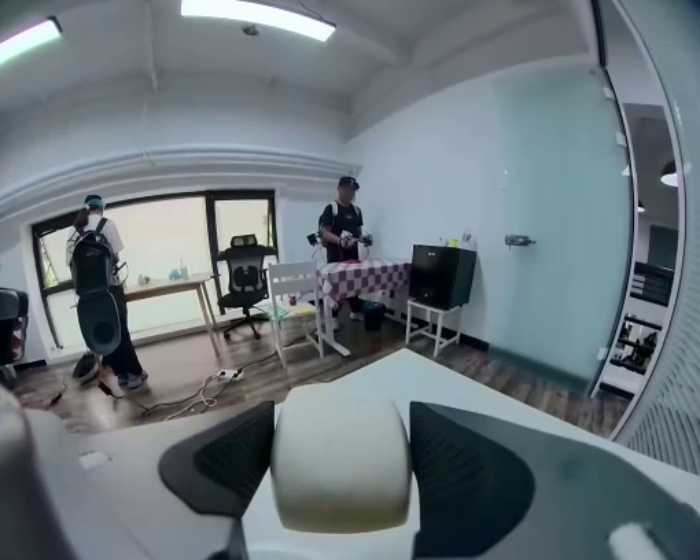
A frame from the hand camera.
I need to know which of the spot at 486,179 and the pale round bun seen at 342,457 is farther from the camera.
=> spot at 486,179
What depth would a depth sensor at the camera report for the spot at 514,192? (Unit: m) Roughly is fine. Digits only.
=> 1.3
From where this photo was taken, how far away is the spot at 328,170? (Unit: m) Roughly is fine. Digits only.
=> 2.8
which one is more distant the spot at 512,335 or the spot at 258,210
=> spot at 258,210
I'd like the distance from the camera to the spot at 275,283. (Unit: m) Roughly is fine. Digits only.
=> 1.4
How far is the spot at 276,181 from me, looking through this camera? (Unit: m) Roughly is fine. Digits only.
=> 2.7
